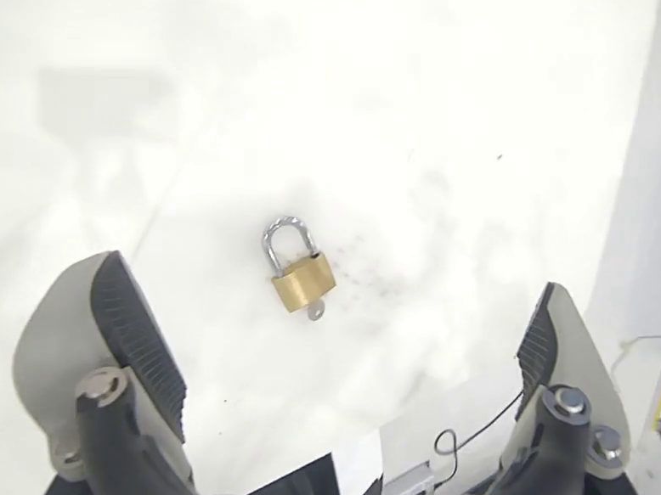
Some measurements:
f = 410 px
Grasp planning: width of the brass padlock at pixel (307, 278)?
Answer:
4.5 centimetres
